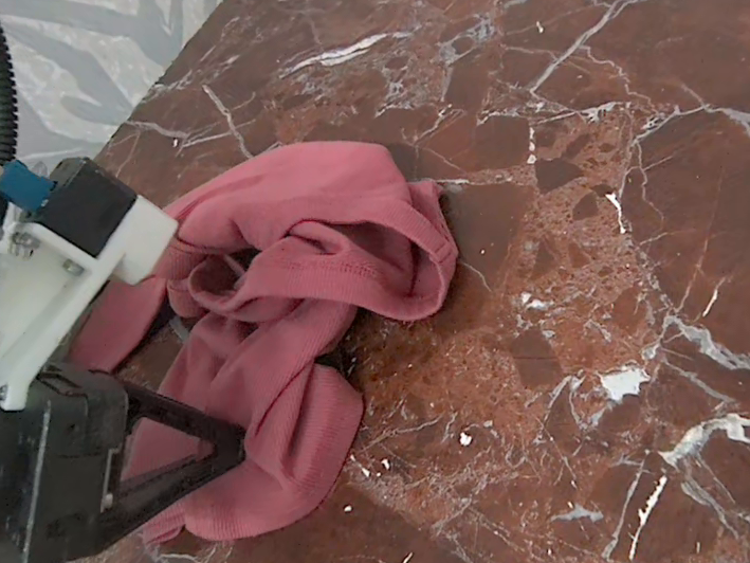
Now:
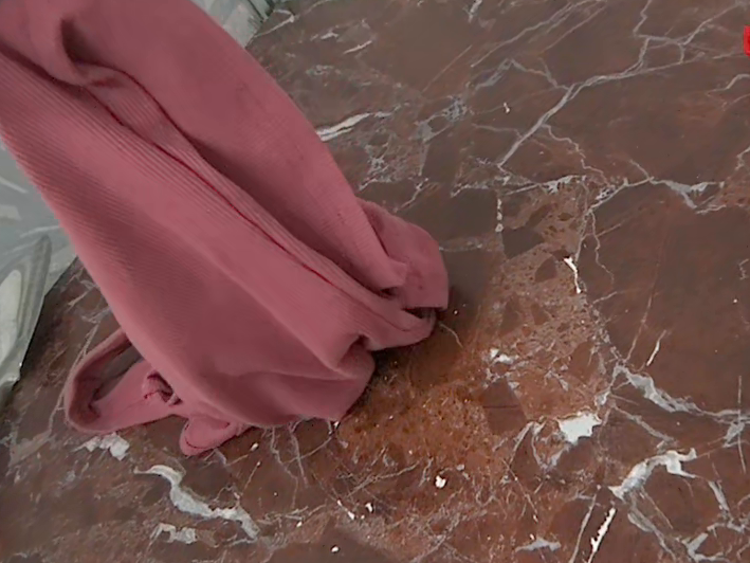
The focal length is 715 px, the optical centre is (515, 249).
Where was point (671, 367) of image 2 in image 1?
[731, 319]
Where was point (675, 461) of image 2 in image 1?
[737, 426]
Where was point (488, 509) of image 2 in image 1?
[519, 471]
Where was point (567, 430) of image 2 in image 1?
[610, 386]
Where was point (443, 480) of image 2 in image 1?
[469, 438]
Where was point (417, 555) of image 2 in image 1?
[439, 519]
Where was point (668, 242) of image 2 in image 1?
[726, 178]
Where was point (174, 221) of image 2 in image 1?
moved
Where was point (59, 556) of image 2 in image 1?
hidden
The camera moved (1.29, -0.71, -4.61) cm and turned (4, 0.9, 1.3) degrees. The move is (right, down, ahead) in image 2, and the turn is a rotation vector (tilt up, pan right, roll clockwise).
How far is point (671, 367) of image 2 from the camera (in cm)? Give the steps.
In image 1: (731, 319)
Lens distortion: small
Corrected for the turn = (731, 319) rotated by (-4, -0.9, -1.3) degrees = (723, 365)
Parallax in x = 723 - 671 = 52 px
Pixels from centre = 723 - 515 = 208 px
Depth = (focal length * move right - pixels from centre * move ahead) / parallax = (715 * 1.29 - 208 * (-4.61)) / 52 = (922.35 - (-958.88)) / 52 = 1881.23 / 52 = 36.2 cm
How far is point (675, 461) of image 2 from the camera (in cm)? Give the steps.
In image 1: (737, 426)
Lens distortion: small, but non-square pixels can throw off triangulation
Depth by eye ~ 33.2 cm
